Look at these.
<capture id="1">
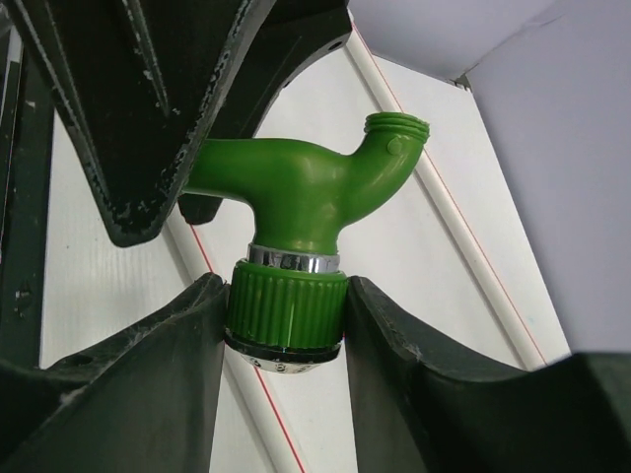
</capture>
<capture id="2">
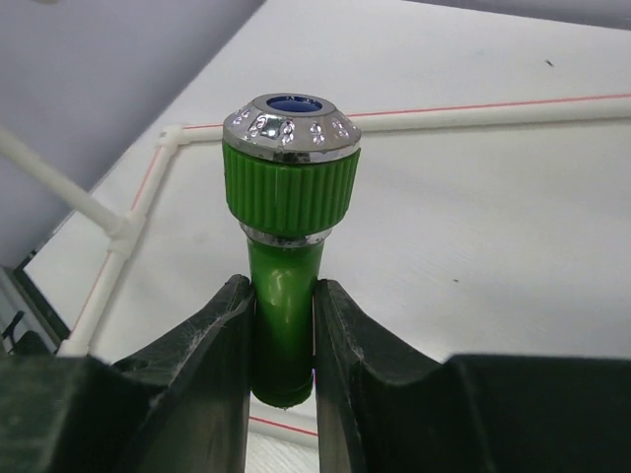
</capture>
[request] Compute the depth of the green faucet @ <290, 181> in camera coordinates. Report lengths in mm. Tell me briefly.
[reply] About 106mm from the camera.
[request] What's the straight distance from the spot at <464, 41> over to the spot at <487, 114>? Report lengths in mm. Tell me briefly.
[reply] Approximately 144mm.
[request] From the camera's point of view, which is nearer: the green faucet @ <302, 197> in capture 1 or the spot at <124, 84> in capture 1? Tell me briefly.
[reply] The spot at <124, 84> in capture 1 is nearer.
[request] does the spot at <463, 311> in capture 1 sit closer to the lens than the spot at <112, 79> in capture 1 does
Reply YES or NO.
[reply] NO
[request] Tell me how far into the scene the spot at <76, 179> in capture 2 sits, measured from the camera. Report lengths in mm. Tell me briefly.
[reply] The camera is 733mm from the spot at <76, 179> in capture 2.
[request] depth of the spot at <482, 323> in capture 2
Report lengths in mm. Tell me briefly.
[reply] The depth is 413mm.
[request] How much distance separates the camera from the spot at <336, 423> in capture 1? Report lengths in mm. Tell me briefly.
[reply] Depth: 392mm.
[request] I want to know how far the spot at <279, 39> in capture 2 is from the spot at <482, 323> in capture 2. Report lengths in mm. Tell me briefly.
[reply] Roughly 579mm.
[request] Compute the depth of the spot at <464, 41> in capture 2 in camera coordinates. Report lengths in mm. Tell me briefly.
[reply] About 590mm from the camera.
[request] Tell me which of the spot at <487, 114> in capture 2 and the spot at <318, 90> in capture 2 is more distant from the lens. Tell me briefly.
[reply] It's the spot at <318, 90> in capture 2.
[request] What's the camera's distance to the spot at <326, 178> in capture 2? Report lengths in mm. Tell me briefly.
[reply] It's 109mm away.
